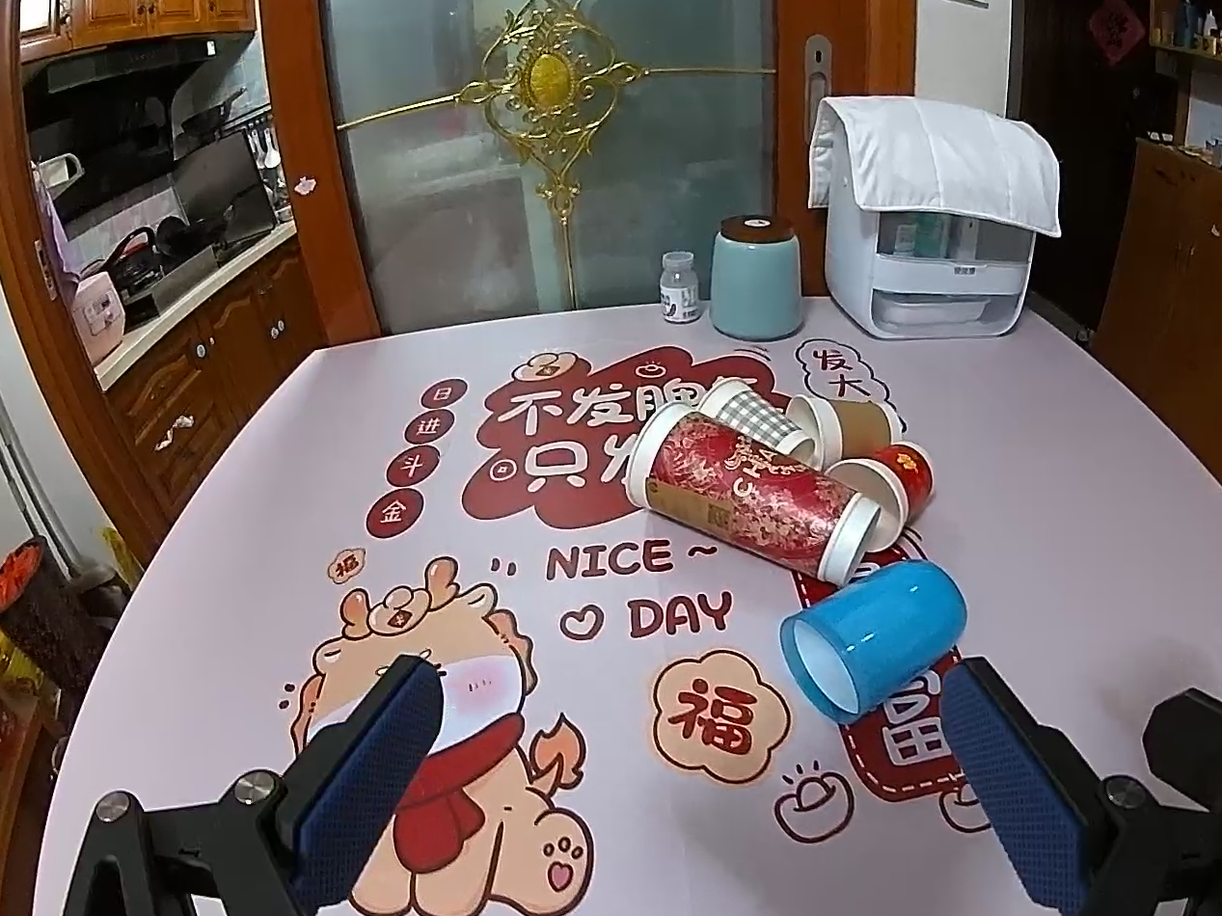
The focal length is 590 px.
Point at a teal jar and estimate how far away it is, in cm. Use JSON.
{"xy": [755, 288], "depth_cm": 66.2}
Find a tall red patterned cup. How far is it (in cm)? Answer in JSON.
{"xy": [755, 502], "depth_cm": 39.2}
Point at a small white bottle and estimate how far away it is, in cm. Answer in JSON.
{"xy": [679, 285], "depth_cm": 72.1}
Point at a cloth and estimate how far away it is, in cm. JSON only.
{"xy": [936, 158], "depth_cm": 53.9}
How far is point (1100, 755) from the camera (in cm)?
28.6
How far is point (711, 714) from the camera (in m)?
0.34
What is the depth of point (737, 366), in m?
0.66
